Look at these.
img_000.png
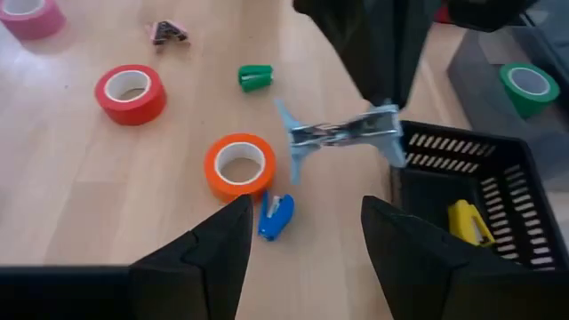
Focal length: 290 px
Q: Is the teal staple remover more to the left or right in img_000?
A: right
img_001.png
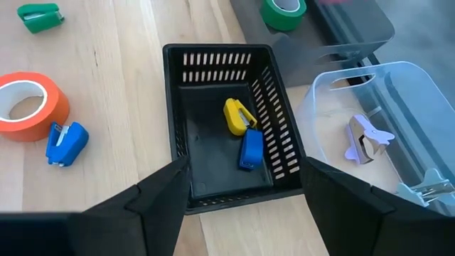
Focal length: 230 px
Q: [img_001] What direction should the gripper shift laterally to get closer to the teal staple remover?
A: left
